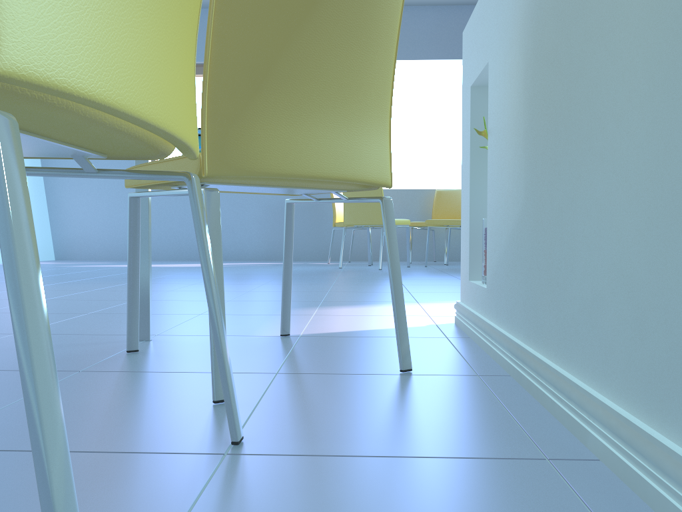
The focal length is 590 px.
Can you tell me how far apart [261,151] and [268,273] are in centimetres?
306

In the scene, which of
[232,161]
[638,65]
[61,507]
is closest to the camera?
[61,507]

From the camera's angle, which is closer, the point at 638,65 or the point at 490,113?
the point at 638,65

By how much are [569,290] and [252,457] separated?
452mm

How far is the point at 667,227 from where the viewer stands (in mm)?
525

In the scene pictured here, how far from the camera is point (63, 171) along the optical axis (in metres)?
0.68

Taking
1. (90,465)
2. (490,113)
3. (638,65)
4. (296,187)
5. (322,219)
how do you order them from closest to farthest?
1. (638,65)
2. (90,465)
3. (296,187)
4. (490,113)
5. (322,219)

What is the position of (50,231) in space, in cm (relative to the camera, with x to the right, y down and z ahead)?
(-294, -25, 597)

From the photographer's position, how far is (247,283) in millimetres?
3083

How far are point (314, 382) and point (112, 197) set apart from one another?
5.52m

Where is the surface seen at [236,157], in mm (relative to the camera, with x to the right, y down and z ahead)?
(-159, -150, 897)

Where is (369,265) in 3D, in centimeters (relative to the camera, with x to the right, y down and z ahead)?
(24, 8, 490)

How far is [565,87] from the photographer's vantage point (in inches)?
31.1

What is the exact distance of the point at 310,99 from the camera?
956 mm

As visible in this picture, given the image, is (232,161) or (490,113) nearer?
(232,161)

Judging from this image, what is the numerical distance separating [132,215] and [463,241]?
0.86 metres

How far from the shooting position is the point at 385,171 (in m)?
1.07

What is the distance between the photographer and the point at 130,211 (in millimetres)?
1190

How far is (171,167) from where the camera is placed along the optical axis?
988 mm

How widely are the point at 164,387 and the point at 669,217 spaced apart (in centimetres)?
75

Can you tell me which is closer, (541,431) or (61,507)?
(61,507)

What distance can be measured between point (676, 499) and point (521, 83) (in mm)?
720

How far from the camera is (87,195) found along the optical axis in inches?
235
